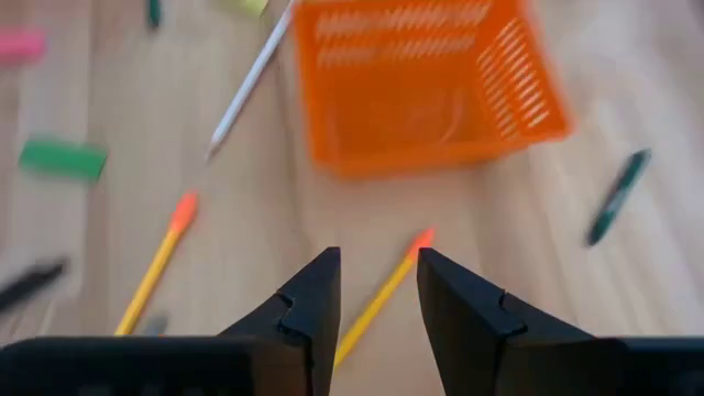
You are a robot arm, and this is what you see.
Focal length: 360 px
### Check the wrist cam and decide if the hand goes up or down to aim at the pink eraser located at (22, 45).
up

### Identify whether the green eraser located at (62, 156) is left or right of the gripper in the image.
left

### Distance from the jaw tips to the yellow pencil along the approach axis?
94mm

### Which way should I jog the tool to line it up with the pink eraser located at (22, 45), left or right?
left

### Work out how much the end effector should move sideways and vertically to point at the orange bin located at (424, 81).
45mm right; 45mm up

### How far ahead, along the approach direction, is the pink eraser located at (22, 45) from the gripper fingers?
184mm

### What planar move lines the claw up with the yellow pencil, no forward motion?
11mm right; 74mm down

